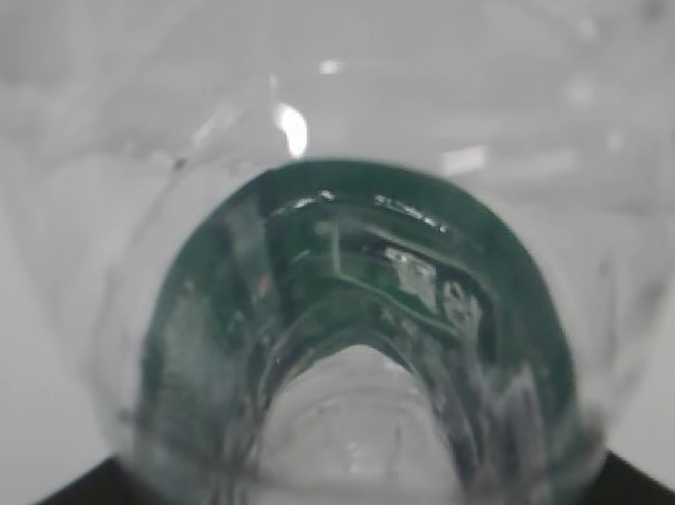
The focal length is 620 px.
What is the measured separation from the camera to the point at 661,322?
0.321 metres

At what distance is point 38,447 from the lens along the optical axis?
0.796 feet

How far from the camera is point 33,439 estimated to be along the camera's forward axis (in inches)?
9.69

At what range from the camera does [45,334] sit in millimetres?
290

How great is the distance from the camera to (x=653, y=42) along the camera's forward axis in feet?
1.166

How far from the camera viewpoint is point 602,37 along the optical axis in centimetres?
34.8

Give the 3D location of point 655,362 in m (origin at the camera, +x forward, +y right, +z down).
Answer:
(0.298, 0.154, 0.053)

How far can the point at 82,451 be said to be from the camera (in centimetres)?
24.3

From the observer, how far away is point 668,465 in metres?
0.251

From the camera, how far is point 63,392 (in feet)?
0.868

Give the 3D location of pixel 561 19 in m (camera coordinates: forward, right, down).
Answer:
(0.346, 0.128, -0.133)
